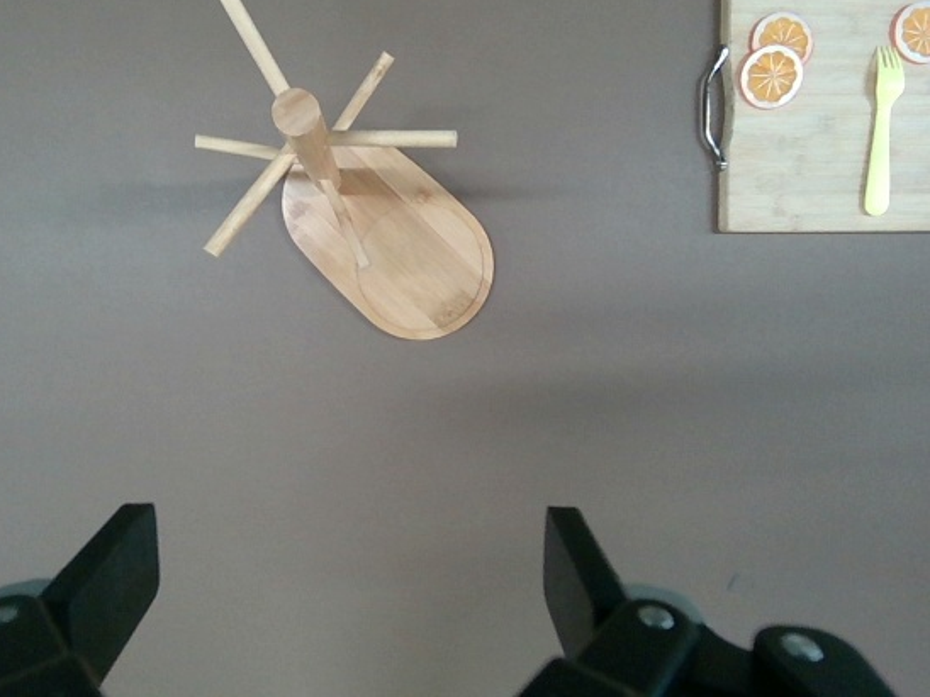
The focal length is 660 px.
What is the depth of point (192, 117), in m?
0.607
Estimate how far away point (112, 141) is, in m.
0.604
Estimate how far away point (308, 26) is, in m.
0.607
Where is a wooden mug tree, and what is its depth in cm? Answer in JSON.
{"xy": [380, 229], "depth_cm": 60.9}
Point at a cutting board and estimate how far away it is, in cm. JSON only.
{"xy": [791, 178], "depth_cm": 62.0}
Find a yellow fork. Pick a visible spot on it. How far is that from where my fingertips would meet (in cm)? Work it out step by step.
Where the fingertips would meet: at (350, 545), depth: about 16.4 cm
Yellow fork: at (890, 70), depth: about 61.4 cm
Ahead = object depth - fingertip depth = 61.4 - 16.4 = 45.0 cm
Right of the fingertips: about 47.9 cm
Down from the fingertips: about -27.6 cm
Straight-line distance = sqrt(ahead^2 + right^2 + down^2) = sqrt(45.0^2 + 47.9^2 + (-27.6)^2) = 71.3 cm
